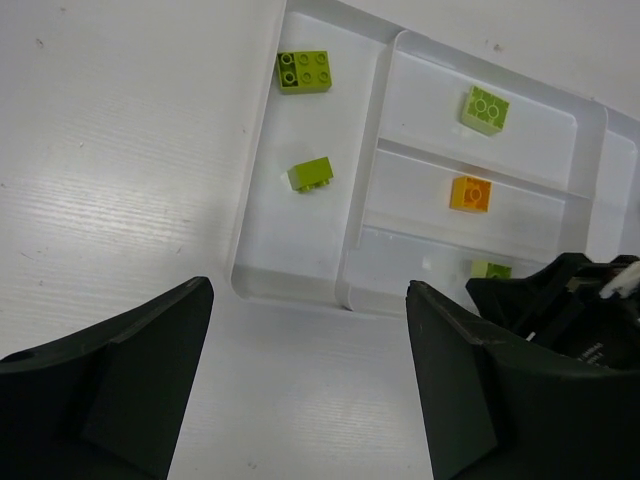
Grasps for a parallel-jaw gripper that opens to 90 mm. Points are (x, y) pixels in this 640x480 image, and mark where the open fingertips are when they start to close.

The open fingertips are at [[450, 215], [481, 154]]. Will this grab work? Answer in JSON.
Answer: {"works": false, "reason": "blocked"}

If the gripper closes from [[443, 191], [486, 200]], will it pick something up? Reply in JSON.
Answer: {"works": true}

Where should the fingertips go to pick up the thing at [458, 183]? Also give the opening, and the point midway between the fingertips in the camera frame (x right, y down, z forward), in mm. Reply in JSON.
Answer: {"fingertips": [[437, 187], [491, 204]], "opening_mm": 69, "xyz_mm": [153, -50, 412]}

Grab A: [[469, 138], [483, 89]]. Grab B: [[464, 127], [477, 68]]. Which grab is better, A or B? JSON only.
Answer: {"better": "A", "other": "blocked"}

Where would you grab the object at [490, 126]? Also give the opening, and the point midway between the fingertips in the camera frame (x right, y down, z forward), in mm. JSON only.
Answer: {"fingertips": [[458, 76], [494, 151]], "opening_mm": 88, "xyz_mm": [166, -137, 412]}

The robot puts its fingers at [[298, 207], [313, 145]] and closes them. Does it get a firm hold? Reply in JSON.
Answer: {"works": true}

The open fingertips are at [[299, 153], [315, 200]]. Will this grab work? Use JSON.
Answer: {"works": true}

